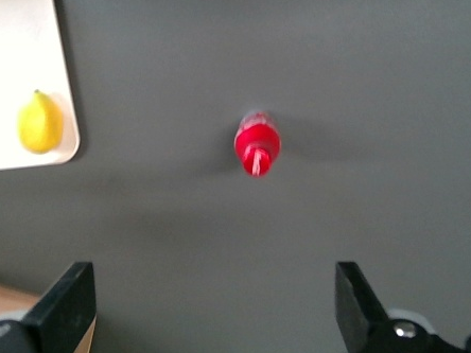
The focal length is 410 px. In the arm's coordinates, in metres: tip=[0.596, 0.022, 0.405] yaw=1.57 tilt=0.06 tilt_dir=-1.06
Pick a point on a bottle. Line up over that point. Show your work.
Bottle: pixel (258, 139)
Going straight down, the gripper lands at: (244, 133)
Offset right in the picture: about 0.016 m
Offset up in the picture: about -0.002 m
Picture right, in the arm's axes = (cos(yaw), sin(yaw)) = (cos(1.57), sin(1.57)) = (0.001, 1.000)
Picture up, in the arm's axes = (-sin(yaw), cos(yaw)) = (-1.000, 0.001)
Move = offset right * picture right + offset up * picture up = 0.016 * (0.001, 1.000) + (-0.002) * (-1.000, 0.001) = (0.002, 0.016) m
New position = tip + move = (0.596, 0.022) + (0.002, 0.016) = (0.598, 0.038) m
Distance to move = sqrt(0.002^2 + 0.016^2) = 0.016 m
Lined up already (within 0.02 m)? 0.016 < 0.02, so yes
